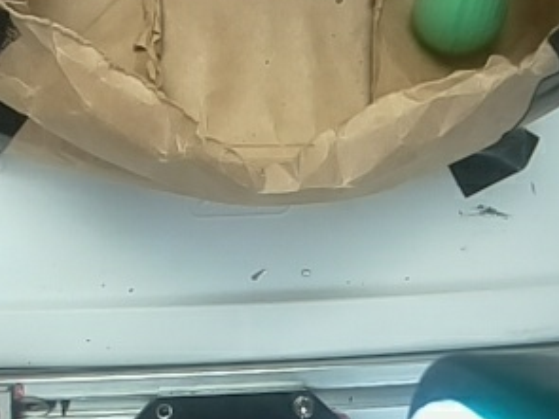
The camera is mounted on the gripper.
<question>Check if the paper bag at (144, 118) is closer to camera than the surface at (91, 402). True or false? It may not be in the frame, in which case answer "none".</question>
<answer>True</answer>
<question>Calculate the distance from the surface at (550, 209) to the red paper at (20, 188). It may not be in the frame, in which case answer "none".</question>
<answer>none</answer>
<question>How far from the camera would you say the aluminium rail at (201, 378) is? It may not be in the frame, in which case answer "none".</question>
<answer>12 inches</answer>
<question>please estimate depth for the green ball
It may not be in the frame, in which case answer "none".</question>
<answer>12 inches</answer>
